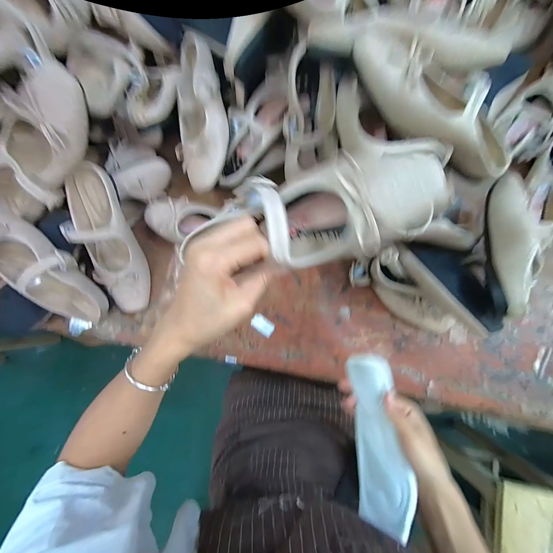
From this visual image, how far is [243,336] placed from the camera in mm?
428

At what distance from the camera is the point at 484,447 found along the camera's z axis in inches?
33.26

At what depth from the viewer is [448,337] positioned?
1.349ft

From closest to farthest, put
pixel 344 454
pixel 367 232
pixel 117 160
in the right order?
pixel 367 232 < pixel 344 454 < pixel 117 160

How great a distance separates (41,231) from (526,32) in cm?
95.5

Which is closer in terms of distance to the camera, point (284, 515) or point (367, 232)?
point (367, 232)

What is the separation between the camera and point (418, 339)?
415 millimetres

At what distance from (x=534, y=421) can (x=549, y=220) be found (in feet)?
1.09

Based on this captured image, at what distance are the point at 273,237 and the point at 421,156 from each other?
136 millimetres

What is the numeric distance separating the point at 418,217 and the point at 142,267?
0.42m

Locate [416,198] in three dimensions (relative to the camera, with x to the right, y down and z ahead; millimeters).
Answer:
(108, -61, 188)

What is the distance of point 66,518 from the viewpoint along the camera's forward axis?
197mm

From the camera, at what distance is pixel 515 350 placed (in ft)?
1.32

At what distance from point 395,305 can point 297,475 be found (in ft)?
0.96

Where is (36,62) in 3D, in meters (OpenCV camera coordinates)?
(-0.296, -0.264, 0.299)

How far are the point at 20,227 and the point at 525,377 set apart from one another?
81.3 centimetres

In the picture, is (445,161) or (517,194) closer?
(445,161)

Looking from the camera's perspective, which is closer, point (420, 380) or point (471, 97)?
point (471, 97)

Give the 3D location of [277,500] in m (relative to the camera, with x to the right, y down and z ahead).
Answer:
(0.001, 0.238, 0.258)

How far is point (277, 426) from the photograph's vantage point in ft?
1.40

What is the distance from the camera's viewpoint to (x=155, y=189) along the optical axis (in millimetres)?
442

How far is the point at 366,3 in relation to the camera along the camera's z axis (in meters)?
0.30

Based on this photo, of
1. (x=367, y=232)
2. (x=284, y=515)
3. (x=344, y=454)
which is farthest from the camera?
(x=344, y=454)
